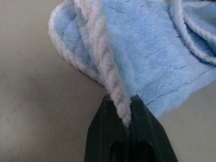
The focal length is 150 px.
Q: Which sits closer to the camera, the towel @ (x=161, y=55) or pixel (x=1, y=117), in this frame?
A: Pixel (x=1, y=117) is nearer the lens.
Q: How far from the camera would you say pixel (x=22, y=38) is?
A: I'd estimate 10.2 centimetres.
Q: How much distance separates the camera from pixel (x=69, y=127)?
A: It's about 8.8 centimetres away.
